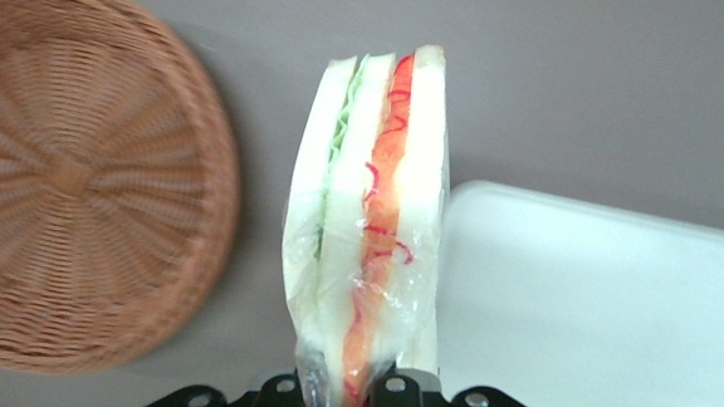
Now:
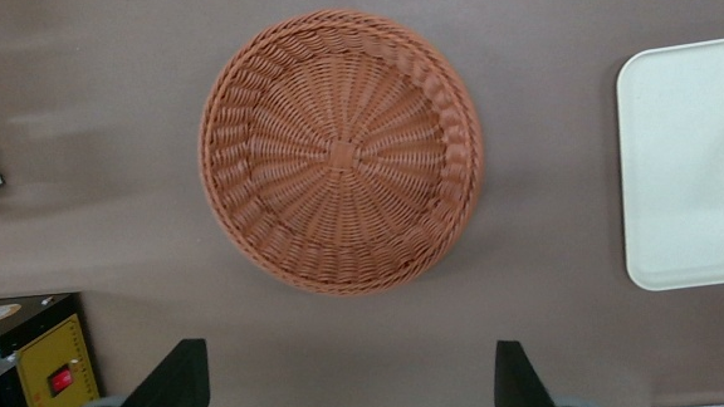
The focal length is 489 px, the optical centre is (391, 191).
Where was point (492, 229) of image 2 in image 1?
[238, 339]
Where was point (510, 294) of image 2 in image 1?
out of view
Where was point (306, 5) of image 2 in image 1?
out of view
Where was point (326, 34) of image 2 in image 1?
[87, 14]
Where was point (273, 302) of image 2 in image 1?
out of view
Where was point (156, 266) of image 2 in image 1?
out of view
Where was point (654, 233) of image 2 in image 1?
out of view
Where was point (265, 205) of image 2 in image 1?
out of view
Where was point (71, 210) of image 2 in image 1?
out of view
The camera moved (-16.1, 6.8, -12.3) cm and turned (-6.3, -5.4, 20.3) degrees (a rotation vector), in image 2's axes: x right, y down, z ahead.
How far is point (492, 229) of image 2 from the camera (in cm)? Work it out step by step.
Match in image 1: (238, 339)
Lens distortion: small
Corrected for the turn = (238, 339) rotated by (6.3, 5.4, -20.3) degrees = (338, 314)
Shift in x = 338 − 492 = -154 px
Pixels from centre = 338 − 391 = -53 px
Depth = (focal length × move right − pixels from centre × move ahead) ÷ shift = (489 × (-16.1) − (-53) × (-12.3)) ÷ (-154) = (-7872.9 − 651.9) ÷ (-154) = -8524.8 ÷ (-154) = 55.4 cm
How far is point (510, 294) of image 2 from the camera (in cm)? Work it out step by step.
Match in image 1: out of view, so can't triangulate
Depth by eye ≈ 57.3 cm
